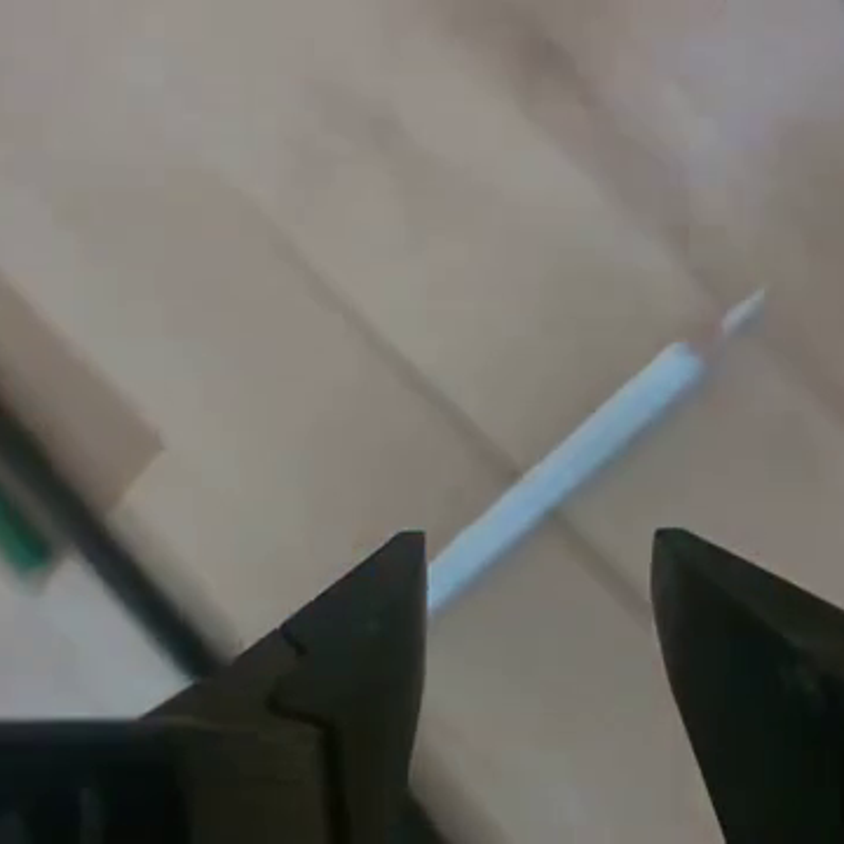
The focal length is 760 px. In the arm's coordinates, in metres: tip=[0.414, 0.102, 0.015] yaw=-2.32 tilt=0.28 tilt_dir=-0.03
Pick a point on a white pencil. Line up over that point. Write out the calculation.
White pencil: pixel (594, 446)
Spot straight below the gripper: (555, 508)
Error right in the picture ≈ 0.007 m
Error up in the picture ≈ 0.012 m
Picture right, in the arm's axes = (cos(yaw), sin(yaw)) = (cos(-2.32), sin(-2.32)) = (-0.681, -0.732)
Picture up, in the arm's axes = (-sin(yaw), cos(yaw)) = (0.732, -0.681)
Move = error right × picture right + error up × picture up = 0.007 × (-0.681, -0.732) + 0.012 × (0.732, -0.681) = (0.004, -0.013) m
Target = tip + move = (0.414, 0.102) + (0.004, -0.013) = (0.418, 0.089) m
Distance to move = √(0.004² + (-0.013)²) = 0.014 m
Lined up before moving (within 0.02 m)? 0.014 < 0.02, so yes
